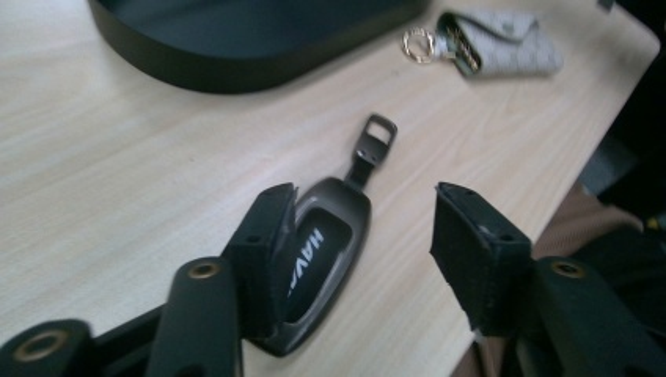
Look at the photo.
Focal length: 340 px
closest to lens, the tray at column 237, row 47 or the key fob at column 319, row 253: key fob
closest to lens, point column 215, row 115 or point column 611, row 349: point column 611, row 349
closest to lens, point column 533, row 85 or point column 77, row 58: point column 77, row 58
